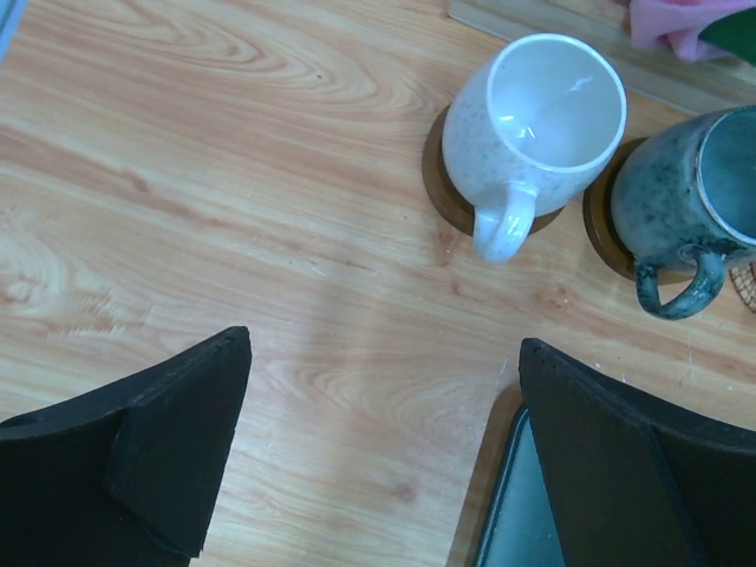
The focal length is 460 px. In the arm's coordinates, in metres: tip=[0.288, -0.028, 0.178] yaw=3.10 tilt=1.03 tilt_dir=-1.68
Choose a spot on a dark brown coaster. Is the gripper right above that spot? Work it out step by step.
Dark brown coaster: at (437, 189)
Spot straight below the gripper: (359, 351)
Error right in the picture ≈ 0.049 m
Error up in the picture ≈ 0.111 m
Picture right, in the arm's axes = (cos(yaw), sin(yaw)) = (cos(3.10), sin(3.10)) = (-0.999, 0.042)
Picture up, in the arm's axes = (-sin(yaw), cos(yaw)) = (-0.042, -0.999)
Move = error right × picture right + error up × picture up = 0.049 × (-0.999, 0.042) + 0.111 × (-0.042, -0.999) = (-0.054, -0.109) m
Goal = tip + move = (0.288, -0.028) + (-0.054, -0.109) = (0.234, -0.137) m
Distance to move = √((-0.054)² + (-0.109)²) = 0.122 m
Lined up (within 0.02 m)? 0.122 ≥ 0.02, so no
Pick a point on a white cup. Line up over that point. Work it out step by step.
White cup: at (546, 112)
Spot straight below the gripper: (359, 351)
Error right in the picture ≈ 0.116 m
Error up in the picture ≈ 0.157 m
Picture right, in the arm's axes = (cos(yaw), sin(yaw)) = (cos(3.10), sin(3.10)) = (-0.999, 0.042)
Picture up, in the arm's axes = (-sin(yaw), cos(yaw)) = (-0.042, -0.999)
Move = error right × picture right + error up × picture up = 0.116 × (-0.999, 0.042) + 0.157 × (-0.042, -0.999) = (-0.122, -0.152) m
Goal = tip + move = (0.288, -0.028) + (-0.122, -0.152) = (0.166, -0.180) m
Distance to move = √((-0.122)² + (-0.152)²) = 0.195 m
Lined up to begin with (within 0.02 m)? 0.195 ≥ 0.02, so no
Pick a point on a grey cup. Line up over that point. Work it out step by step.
Grey cup: at (697, 189)
Spot straight below the gripper: (359, 351)
Error right in the picture ≈ 0.172 m
Error up in the picture ≈ 0.088 m
Picture right, in the arm's axes = (cos(yaw), sin(yaw)) = (cos(3.10), sin(3.10)) = (-0.999, 0.042)
Picture up, in the arm's axes = (-sin(yaw), cos(yaw)) = (-0.042, -0.999)
Move = error right × picture right + error up × picture up = 0.172 × (-0.999, 0.042) + 0.088 × (-0.042, -0.999) = (-0.176, -0.081) m
Goal = tip + move = (0.288, -0.028) + (-0.176, -0.081) = (0.112, -0.109) m
Distance to move = √((-0.176)² + (-0.081)²) = 0.194 m
Lined up to begin with (within 0.02 m)? 0.194 ≥ 0.02, so no
